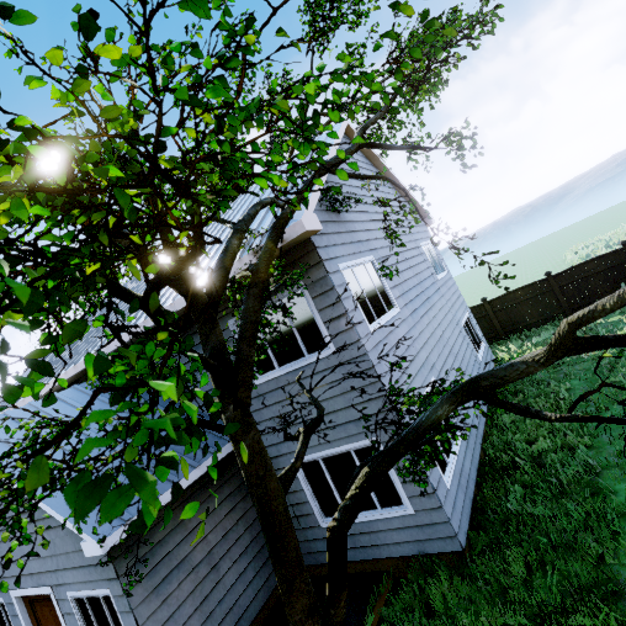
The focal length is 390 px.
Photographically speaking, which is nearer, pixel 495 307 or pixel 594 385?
pixel 594 385

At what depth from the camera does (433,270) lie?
13191 millimetres

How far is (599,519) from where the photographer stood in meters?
6.25

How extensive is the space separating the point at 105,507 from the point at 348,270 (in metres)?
7.11

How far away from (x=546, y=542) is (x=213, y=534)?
5542 millimetres

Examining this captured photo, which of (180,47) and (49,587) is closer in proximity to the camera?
(180,47)

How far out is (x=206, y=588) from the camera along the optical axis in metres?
7.09

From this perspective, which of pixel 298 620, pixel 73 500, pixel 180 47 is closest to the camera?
pixel 73 500

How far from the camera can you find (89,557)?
635 centimetres

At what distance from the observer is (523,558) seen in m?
6.26

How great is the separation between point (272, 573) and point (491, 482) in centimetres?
471

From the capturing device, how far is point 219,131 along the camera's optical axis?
1.49 m

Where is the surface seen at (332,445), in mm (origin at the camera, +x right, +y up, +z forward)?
(344, -2401, 7510)

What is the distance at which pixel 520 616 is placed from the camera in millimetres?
5503

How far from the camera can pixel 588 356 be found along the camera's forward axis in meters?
11.9

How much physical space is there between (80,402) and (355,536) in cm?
639

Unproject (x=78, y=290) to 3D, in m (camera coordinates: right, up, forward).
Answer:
(-1.02, 0.11, 1.69)

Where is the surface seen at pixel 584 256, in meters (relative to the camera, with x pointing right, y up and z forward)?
(18.81, 4.02, 27.46)

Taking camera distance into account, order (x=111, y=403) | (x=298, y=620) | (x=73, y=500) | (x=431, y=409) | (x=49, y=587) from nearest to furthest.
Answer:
(x=73, y=500) → (x=111, y=403) → (x=431, y=409) → (x=298, y=620) → (x=49, y=587)

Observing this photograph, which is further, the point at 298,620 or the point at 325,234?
the point at 325,234

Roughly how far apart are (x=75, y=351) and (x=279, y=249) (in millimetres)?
8152

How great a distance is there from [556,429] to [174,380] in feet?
33.5

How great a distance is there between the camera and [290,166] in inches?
85.6
